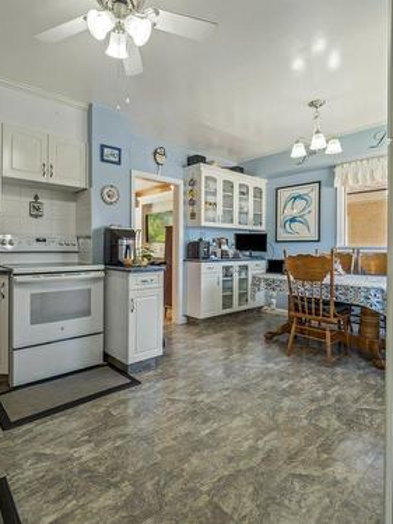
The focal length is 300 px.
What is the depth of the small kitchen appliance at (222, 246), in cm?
472.3
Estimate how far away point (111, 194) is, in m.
3.055
